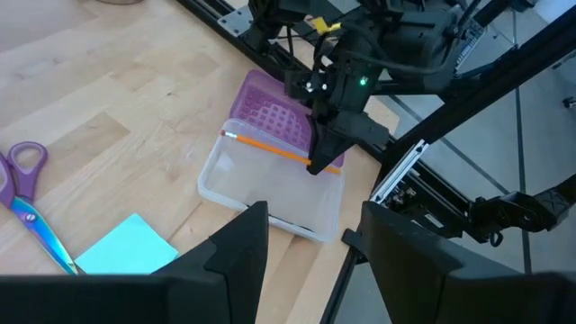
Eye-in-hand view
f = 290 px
Along the gripper's forward direction, how far do the fingertips have left to the purple-handled scissors near (19, 175)? A rough figure will do. Reply in plain English.
Answer: It's 20 centimeters.
gripper to the purple-handled scissors near (19, 175): go left or go right? Reply in plain English.
Answer: My answer: left.
